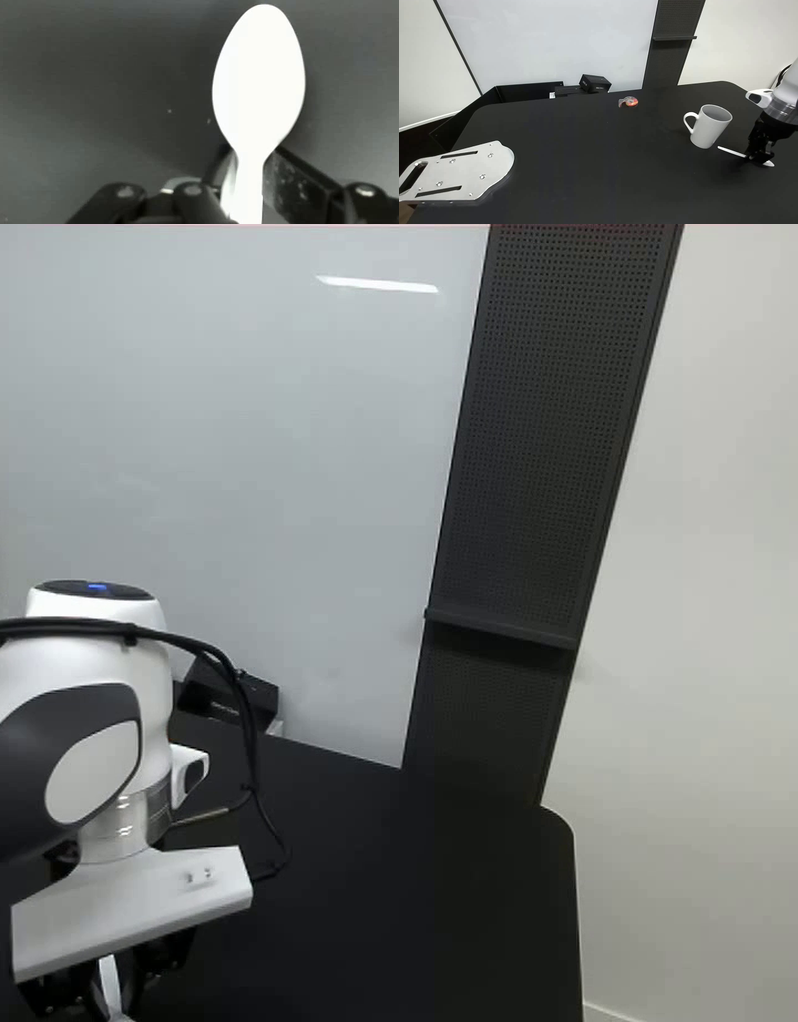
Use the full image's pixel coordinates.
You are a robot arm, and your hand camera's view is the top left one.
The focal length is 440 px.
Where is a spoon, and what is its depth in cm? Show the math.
Location: (258, 77)
Edge pixels: (214, 112), (288, 134)
Size in pixels = sqrt((288 - 214)**2 + (134 - 112)**2) = 77 px
Physical size ~ 2.8 cm
Distance = focal length * physical size / size in pixels = 440 * 2.8 / 77 = 16.0 cm
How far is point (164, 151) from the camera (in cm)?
17.1
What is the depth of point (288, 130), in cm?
15.8
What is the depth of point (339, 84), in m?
0.162
